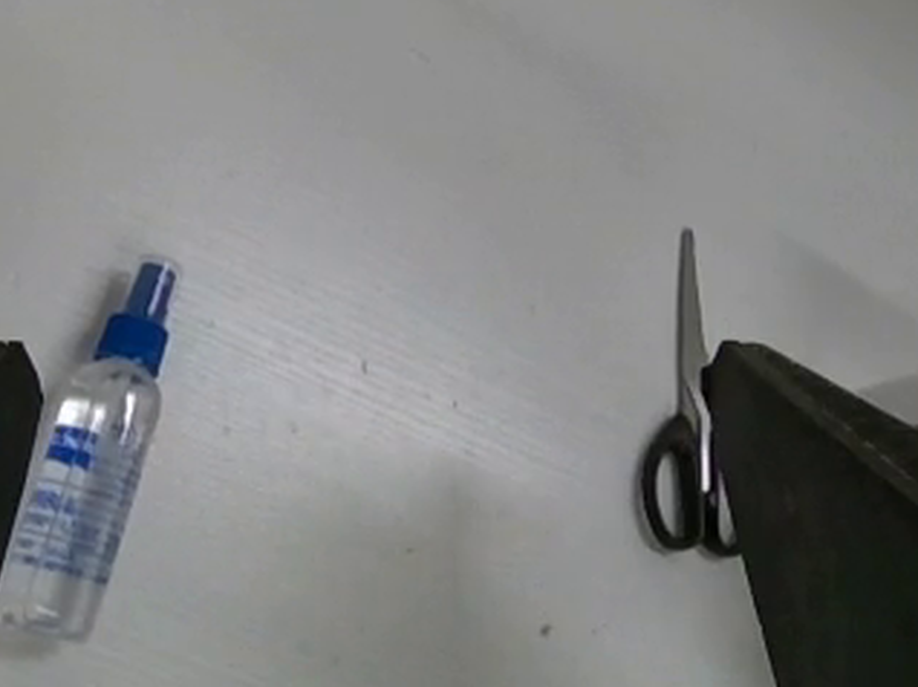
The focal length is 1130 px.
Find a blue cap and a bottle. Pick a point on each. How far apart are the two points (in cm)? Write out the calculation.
Blue cap: at (134, 339), depth: about 38.6 cm
Bottle: at (102, 419), depth: about 38.3 cm
Difference in the image plane: about 2.9 cm
Depth difference = 38.6 - 38.3 = 0.3 cm
Distance = sqrt(difference in the image plane^2 + depth difference^2) = sqrt(2.9^2 + 0.3^2) = 2.9 cm
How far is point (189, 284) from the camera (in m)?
0.42
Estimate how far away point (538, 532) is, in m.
0.47
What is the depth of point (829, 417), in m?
0.11
